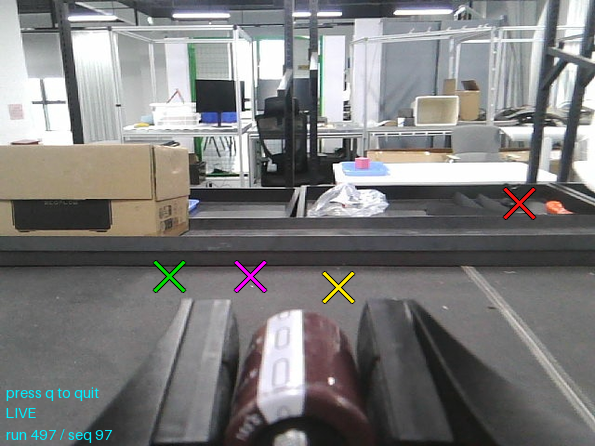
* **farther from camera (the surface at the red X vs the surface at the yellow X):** surface at the red X
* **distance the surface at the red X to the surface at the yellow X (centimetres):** 117.2
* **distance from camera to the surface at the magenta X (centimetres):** 102.4
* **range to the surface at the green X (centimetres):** 103.4
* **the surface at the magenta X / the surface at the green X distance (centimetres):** 18.2
